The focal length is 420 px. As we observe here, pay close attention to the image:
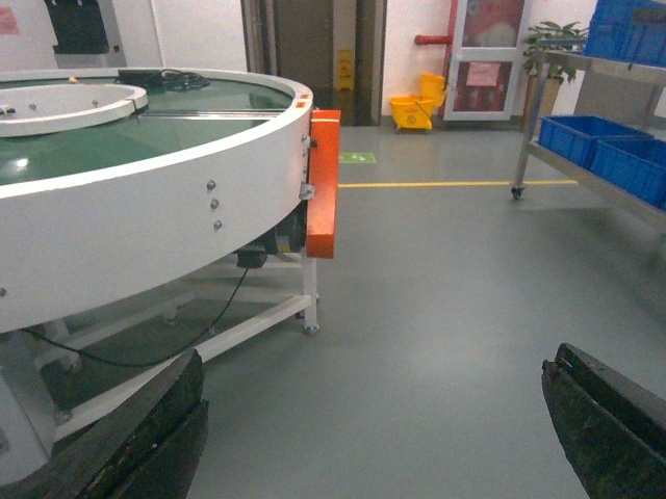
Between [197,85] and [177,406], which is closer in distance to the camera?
[177,406]

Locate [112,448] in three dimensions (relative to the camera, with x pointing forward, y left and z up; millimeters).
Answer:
(70, 38, -32)

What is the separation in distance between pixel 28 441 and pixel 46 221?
0.546 m

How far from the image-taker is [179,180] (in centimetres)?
79.4

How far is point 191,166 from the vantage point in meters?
0.805

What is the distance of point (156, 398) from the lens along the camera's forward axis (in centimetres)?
8.2

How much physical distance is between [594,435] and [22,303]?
0.847 meters

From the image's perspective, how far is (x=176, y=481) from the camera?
88mm

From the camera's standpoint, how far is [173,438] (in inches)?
3.30

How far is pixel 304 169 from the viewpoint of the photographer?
1.201 metres

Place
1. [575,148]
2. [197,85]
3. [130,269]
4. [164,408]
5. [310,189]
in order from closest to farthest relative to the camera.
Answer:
[164,408]
[130,269]
[310,189]
[197,85]
[575,148]

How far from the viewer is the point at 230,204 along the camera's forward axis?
0.908m

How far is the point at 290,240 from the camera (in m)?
1.249

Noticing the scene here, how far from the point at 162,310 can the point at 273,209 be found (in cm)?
73.1

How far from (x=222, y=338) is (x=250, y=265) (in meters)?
0.250

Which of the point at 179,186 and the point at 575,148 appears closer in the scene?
the point at 179,186

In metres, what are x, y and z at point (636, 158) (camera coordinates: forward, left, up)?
(1.804, -1.255, 0.437)

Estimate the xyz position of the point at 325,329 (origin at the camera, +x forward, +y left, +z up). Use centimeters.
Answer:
(165.0, 7.2, -27.1)

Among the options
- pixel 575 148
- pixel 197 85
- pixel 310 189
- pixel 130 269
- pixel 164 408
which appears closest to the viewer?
pixel 164 408

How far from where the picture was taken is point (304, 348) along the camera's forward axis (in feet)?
5.096

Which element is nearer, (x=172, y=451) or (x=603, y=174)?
(x=172, y=451)

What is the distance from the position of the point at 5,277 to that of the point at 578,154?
2.382 meters
